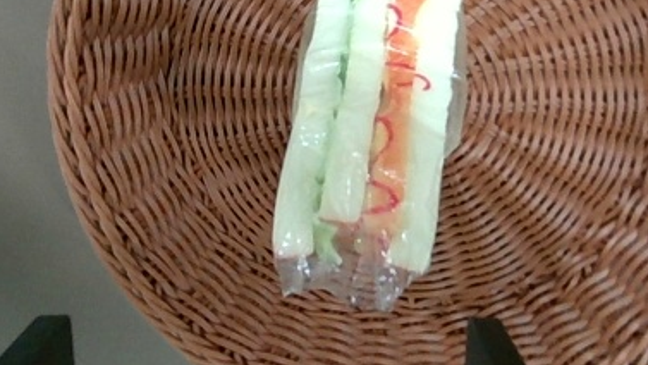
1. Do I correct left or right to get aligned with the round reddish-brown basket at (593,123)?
right
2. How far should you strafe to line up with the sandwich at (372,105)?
right 0.027 m
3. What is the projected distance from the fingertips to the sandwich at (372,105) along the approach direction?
around 0.053 m
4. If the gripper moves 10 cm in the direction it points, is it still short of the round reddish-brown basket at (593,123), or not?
yes
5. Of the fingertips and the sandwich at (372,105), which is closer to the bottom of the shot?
the fingertips
